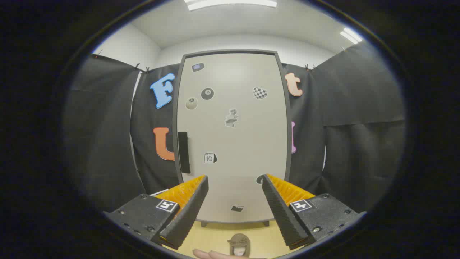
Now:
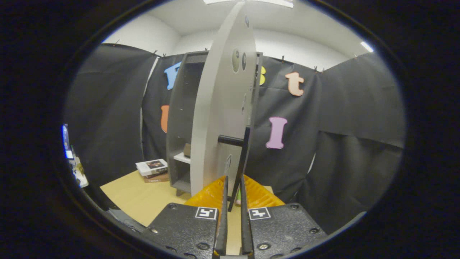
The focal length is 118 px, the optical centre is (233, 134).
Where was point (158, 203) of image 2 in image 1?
hidden
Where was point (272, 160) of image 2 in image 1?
hidden
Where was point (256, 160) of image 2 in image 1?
hidden
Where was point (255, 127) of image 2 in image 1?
hidden
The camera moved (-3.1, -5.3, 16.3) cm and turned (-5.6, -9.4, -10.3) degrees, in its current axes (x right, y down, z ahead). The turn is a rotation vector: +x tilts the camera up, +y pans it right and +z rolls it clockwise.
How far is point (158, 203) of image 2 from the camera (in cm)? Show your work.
Same point in image 1: hidden, so can't triangulate
Estimated depth ≈ 47.9 cm
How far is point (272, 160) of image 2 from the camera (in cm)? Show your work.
Same point in image 1: hidden, so can't triangulate
Estimated depth ≈ 100.9 cm
